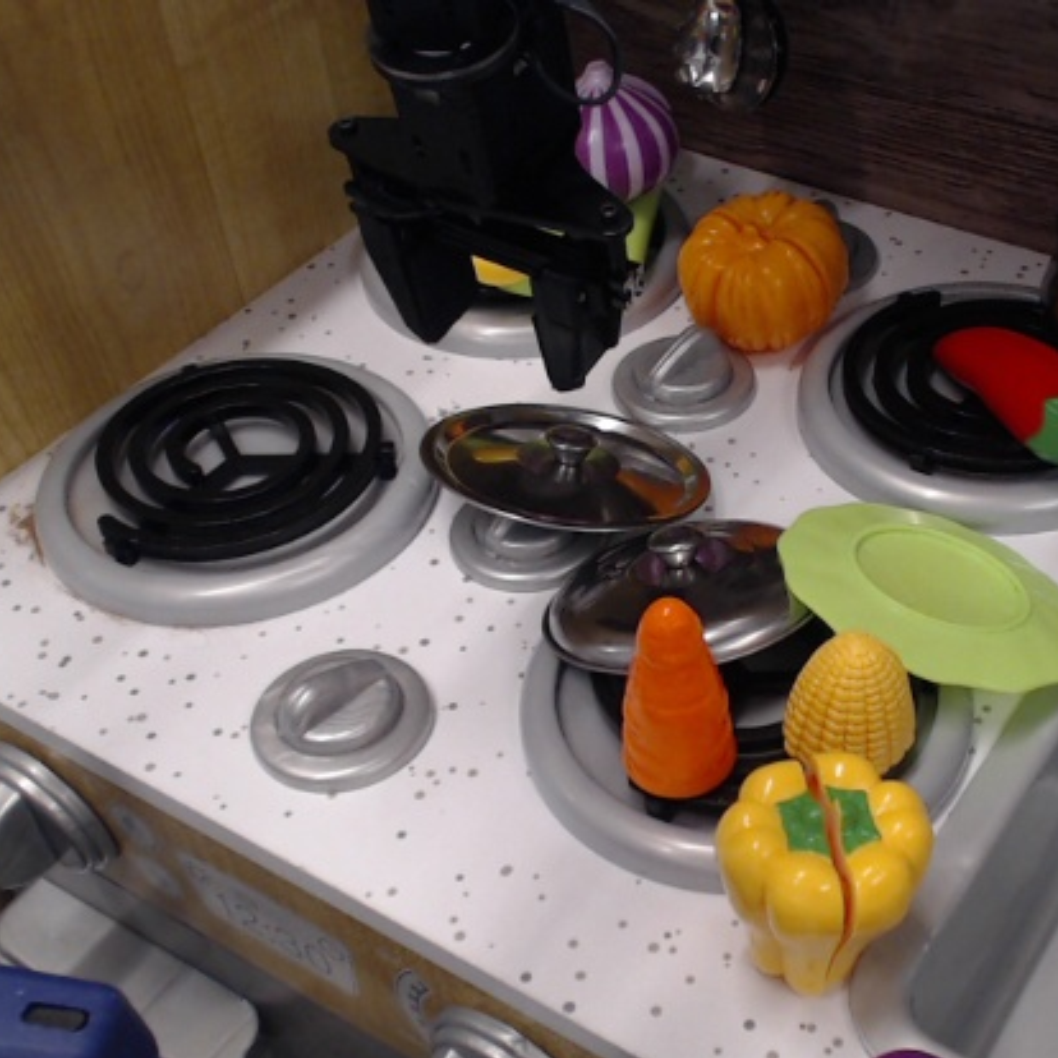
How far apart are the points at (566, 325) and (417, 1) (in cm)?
9.7
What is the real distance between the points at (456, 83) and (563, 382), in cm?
10.2
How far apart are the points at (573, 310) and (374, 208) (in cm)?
7.0
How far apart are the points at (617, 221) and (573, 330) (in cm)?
3.7
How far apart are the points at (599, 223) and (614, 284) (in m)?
0.019
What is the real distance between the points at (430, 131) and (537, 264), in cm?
4.8
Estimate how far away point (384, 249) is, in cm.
46.5
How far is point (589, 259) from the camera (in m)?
0.435
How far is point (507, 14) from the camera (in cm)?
40.6
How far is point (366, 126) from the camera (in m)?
0.455
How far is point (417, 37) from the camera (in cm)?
39.3
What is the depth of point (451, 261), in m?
0.489
